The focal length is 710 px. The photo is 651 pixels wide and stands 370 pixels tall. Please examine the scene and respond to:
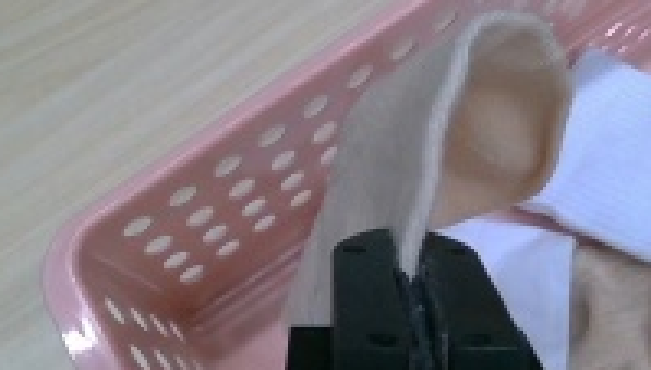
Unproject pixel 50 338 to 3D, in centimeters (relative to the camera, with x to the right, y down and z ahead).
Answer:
(-10.3, 5.8, 26.4)

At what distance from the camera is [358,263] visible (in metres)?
0.107

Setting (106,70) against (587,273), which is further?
(106,70)

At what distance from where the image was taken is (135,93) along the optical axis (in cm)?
29.7

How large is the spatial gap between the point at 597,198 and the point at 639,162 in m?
0.021

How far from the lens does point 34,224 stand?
0.924ft

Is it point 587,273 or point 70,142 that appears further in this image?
point 70,142

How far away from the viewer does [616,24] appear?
274 millimetres

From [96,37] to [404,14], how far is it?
16.2cm

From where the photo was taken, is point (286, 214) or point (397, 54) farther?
point (286, 214)

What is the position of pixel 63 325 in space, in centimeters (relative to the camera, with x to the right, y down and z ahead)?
(-6.6, 3.5, 17.6)

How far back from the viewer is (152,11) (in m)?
0.309

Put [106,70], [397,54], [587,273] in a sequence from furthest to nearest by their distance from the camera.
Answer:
[106,70], [587,273], [397,54]

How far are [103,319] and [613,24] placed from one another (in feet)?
0.701

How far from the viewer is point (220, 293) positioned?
255 mm

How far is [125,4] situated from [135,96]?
1.74 inches

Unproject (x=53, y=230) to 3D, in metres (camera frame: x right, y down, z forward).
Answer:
(-0.106, 0.018, 0.280)

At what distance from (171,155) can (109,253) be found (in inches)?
1.35

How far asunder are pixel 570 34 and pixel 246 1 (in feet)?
0.429

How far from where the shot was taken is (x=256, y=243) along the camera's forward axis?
0.821 ft

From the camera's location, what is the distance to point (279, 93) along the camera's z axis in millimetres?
193

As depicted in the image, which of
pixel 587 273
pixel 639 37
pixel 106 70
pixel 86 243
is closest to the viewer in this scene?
pixel 86 243

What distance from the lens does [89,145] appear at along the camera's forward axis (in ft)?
0.954
